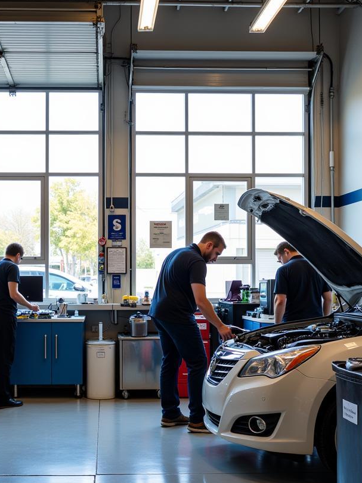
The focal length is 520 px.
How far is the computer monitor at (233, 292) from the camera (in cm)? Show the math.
Edges: (233, 280), (233, 301)
Physical size ≈ 26.2 cm
Size in the image = 301 - 280 = 21 px
Depth = focal length * physical size / size in the image = 520 * 26.2 / 21 = 648.8 cm
